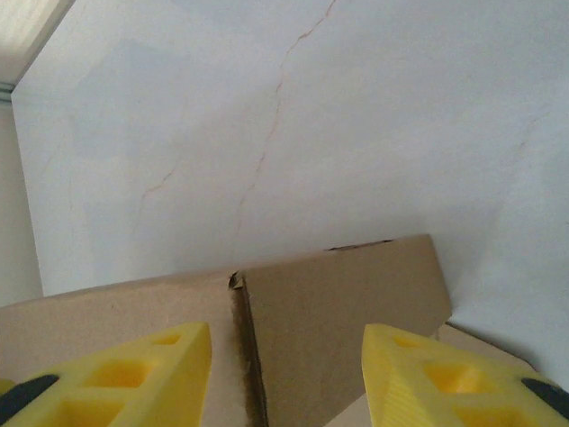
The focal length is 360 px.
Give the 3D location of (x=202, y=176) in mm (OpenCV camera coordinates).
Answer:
(-80, -36, 344)

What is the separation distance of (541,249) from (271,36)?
0.23 meters

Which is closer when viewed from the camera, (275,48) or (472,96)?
(472,96)

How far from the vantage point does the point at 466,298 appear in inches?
8.13

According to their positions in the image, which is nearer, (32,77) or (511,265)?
(511,265)

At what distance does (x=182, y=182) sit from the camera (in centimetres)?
36.4

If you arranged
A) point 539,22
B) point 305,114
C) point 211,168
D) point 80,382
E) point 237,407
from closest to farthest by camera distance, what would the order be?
point 80,382
point 237,407
point 539,22
point 305,114
point 211,168

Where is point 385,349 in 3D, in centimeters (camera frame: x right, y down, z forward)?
(2.2, 2.9, 7.5)

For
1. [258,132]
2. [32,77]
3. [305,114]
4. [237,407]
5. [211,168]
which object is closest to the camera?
[237,407]

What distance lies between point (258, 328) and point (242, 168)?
0.741ft

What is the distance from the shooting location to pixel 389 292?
15.7cm

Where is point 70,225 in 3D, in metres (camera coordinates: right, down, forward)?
(-0.337, 0.019, 0.550)

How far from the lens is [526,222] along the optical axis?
0.18 m

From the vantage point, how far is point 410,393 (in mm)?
61

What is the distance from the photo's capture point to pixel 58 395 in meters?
0.06

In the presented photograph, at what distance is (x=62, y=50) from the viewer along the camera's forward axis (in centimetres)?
51.8

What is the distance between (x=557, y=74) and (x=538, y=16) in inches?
1.20

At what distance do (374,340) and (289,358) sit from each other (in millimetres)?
30

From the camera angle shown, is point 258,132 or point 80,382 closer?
point 80,382

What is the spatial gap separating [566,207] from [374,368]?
15.5 cm

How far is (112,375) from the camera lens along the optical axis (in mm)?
70

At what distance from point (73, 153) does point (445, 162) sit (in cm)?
52.2

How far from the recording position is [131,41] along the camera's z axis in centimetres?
40.0
